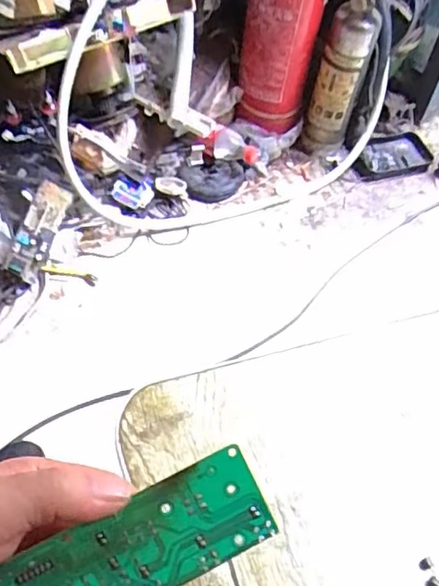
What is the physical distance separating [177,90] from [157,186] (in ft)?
0.582

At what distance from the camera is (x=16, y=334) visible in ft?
3.119

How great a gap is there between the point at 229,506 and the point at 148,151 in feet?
3.258

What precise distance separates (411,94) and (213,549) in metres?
1.340

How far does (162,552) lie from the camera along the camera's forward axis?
0.796ft

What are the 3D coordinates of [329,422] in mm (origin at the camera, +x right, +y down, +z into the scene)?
(74, 87, 373)

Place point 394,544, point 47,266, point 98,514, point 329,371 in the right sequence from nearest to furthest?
point 98,514, point 394,544, point 329,371, point 47,266

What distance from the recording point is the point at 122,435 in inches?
13.98

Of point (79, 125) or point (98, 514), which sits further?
point (79, 125)

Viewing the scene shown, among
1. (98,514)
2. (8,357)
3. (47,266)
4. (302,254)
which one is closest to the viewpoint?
(98,514)

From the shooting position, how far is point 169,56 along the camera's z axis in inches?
45.16

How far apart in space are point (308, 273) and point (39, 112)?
22.37 inches

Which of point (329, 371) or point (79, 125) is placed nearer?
point (329, 371)

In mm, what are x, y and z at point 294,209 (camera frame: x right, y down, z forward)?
(154, -167, 1206)

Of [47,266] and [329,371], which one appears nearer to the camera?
[329,371]

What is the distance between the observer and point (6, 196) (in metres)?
1.053

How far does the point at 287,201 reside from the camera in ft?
4.010

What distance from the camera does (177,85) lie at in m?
1.083

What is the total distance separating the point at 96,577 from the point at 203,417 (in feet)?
0.474

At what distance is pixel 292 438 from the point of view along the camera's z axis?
362mm

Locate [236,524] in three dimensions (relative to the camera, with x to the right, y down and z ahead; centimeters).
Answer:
(0.8, 10.6, 25.0)

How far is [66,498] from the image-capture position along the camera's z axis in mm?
226

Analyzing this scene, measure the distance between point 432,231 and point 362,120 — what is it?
0.280m
